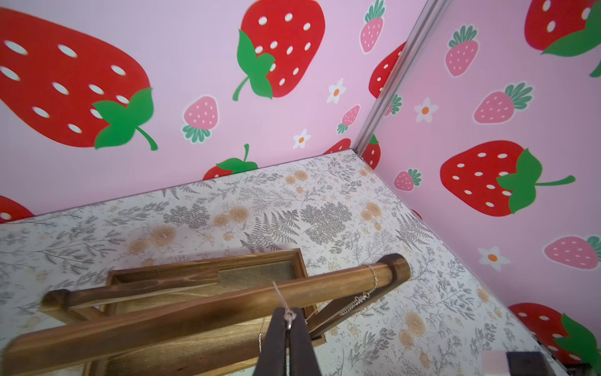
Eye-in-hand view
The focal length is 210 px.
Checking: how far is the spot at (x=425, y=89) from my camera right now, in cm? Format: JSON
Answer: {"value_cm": 56.3}
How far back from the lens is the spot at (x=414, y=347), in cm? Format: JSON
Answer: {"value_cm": 37.3}
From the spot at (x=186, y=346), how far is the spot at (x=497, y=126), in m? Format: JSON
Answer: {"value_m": 0.717}
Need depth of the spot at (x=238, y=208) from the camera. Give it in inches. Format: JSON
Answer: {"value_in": 18.3}
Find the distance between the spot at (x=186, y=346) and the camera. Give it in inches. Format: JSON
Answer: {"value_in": 11.7}
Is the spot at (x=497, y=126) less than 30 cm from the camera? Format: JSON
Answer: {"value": false}
